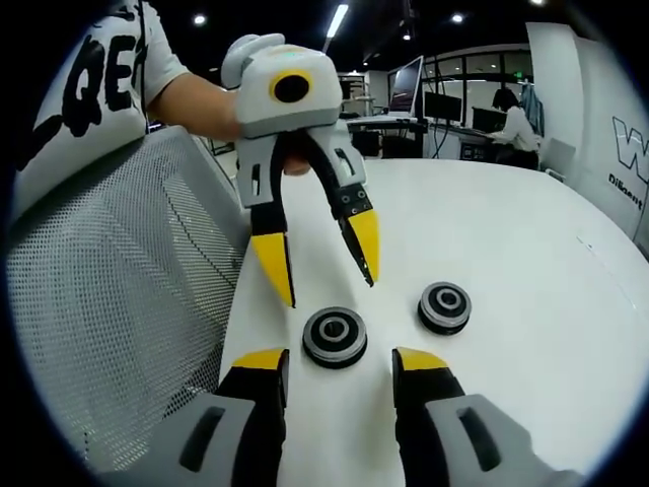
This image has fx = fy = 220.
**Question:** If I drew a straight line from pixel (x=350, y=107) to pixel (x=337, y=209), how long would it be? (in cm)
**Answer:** ~397.5 centimetres.

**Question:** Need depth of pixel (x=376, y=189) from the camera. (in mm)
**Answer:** ~379 millimetres.

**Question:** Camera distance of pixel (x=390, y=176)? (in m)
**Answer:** ~0.440 metres.

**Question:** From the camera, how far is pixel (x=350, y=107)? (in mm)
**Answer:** ~3215 millimetres.

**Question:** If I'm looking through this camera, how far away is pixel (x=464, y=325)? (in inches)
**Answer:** ~5.3 inches.

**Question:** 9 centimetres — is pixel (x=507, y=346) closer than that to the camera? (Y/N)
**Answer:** N.

